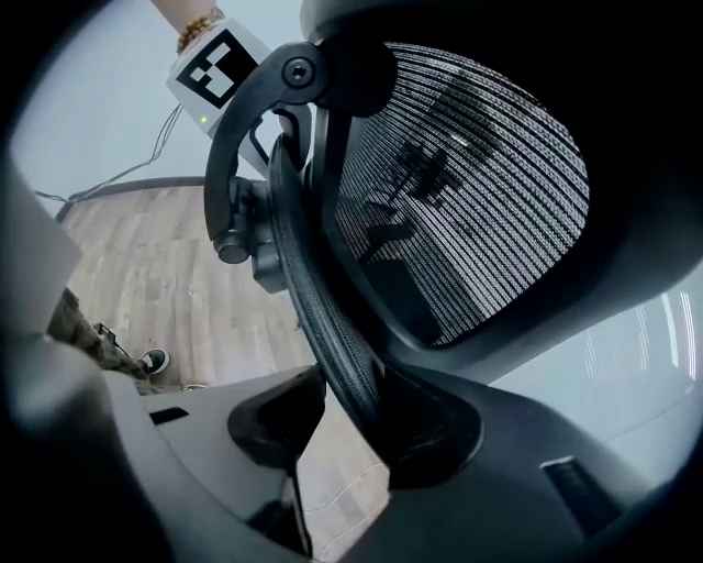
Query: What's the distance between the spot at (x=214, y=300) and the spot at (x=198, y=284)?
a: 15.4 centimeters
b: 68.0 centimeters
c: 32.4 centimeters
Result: a
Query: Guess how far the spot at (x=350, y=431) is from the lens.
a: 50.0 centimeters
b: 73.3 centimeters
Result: b
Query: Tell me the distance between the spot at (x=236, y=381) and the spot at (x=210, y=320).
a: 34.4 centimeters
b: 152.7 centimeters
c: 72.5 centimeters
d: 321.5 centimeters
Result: a
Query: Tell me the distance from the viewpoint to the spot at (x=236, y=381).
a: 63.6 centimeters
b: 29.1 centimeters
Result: a
